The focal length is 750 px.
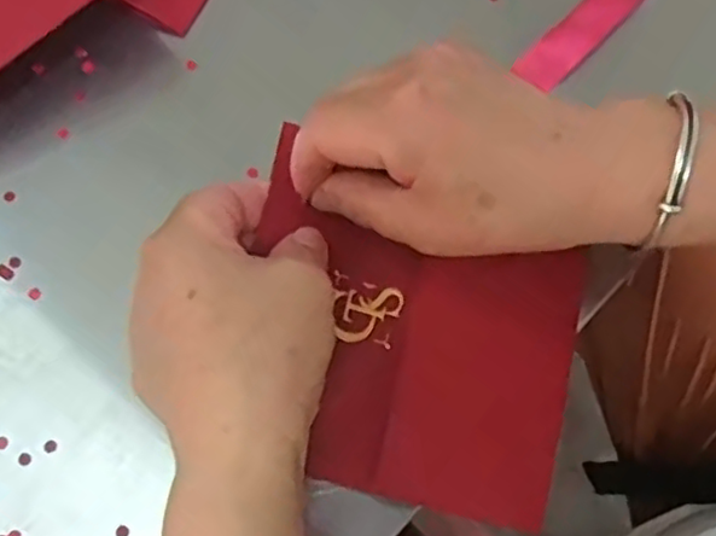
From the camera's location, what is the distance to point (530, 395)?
0.307 m

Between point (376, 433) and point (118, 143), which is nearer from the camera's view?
point (376, 433)

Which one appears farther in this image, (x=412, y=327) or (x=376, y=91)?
(x=412, y=327)

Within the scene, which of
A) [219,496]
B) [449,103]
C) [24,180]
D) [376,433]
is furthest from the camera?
[24,180]

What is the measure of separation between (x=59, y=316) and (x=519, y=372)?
7.57 inches

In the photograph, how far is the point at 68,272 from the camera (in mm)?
323

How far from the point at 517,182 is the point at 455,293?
0.073 m

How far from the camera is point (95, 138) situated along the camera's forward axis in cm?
34.8

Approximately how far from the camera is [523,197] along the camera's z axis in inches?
10.04

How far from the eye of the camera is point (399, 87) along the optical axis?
24.7cm

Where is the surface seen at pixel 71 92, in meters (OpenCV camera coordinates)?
(-0.130, -0.079, 0.348)

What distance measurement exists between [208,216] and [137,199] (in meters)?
0.104

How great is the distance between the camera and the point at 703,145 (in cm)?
25.8

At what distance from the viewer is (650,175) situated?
257 mm

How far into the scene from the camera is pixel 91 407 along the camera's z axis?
29.9cm

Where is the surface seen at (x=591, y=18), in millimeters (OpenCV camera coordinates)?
(112, -119, 363)

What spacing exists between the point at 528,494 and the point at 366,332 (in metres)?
0.091

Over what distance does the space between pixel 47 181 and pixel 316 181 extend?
0.129m

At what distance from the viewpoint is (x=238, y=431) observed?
21.7 cm

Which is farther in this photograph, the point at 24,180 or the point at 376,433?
the point at 24,180

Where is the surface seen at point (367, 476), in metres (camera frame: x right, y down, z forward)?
(0.004, 0.081, 0.289)

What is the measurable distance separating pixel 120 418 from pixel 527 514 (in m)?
0.166

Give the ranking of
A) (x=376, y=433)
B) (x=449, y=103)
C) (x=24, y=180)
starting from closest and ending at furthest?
(x=449, y=103) → (x=376, y=433) → (x=24, y=180)
